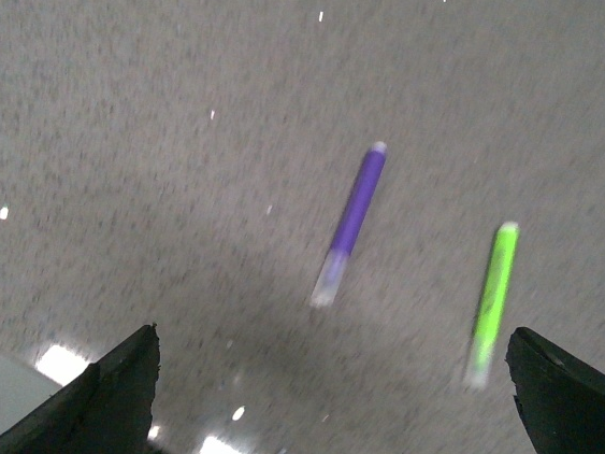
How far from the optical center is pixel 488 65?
45.0cm

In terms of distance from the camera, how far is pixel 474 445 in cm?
30.5

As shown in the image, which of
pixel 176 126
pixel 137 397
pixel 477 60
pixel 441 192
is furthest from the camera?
pixel 477 60

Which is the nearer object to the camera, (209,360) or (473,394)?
(209,360)

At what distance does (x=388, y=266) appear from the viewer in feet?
1.086

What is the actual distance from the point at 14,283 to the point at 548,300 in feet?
1.333

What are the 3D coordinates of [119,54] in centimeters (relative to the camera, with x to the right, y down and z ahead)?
(-13.4, -12.6, 31.3)

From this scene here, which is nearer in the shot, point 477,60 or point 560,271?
point 560,271

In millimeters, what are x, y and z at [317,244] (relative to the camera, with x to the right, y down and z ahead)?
(11, 13, 318)

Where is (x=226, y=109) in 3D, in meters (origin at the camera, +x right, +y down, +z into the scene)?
(-0.058, -0.089, 0.329)

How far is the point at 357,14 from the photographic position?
1.344 feet

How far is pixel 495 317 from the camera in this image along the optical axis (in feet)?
1.121

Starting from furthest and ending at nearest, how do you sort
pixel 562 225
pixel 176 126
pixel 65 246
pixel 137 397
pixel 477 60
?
pixel 477 60 > pixel 562 225 > pixel 176 126 > pixel 65 246 > pixel 137 397

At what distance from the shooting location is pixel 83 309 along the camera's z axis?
0.840 ft

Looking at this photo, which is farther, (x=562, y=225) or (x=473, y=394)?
(x=562, y=225)

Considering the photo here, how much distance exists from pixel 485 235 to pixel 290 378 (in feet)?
0.692

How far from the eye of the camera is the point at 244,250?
0.297m

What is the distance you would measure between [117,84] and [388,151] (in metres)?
0.217

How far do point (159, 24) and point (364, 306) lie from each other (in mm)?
266

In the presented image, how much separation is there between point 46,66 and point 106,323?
18.3 centimetres

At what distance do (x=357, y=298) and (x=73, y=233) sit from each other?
0.197m

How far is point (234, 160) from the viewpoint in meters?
0.317

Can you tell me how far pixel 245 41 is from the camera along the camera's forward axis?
0.356 meters
